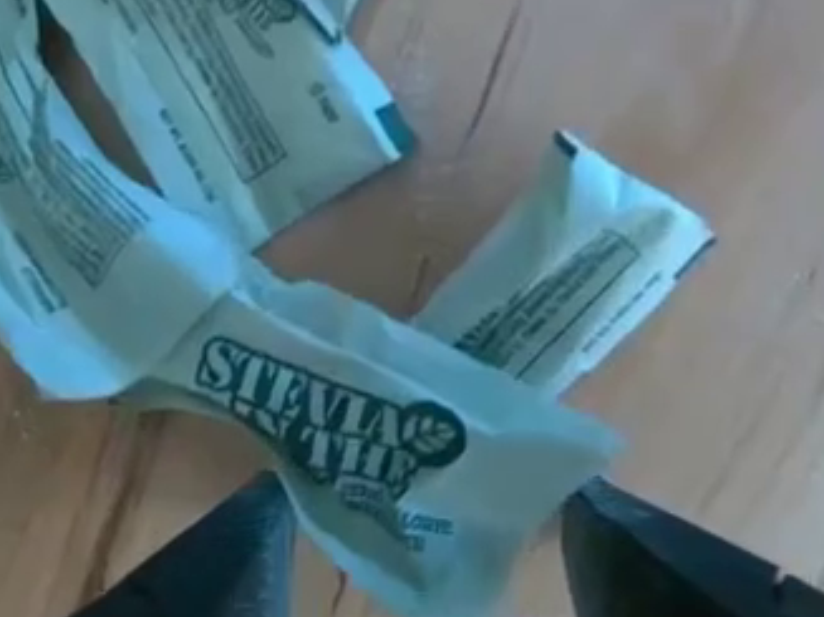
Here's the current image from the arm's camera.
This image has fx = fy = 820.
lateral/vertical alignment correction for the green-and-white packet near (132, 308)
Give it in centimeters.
3.7 to the left / 2.9 up

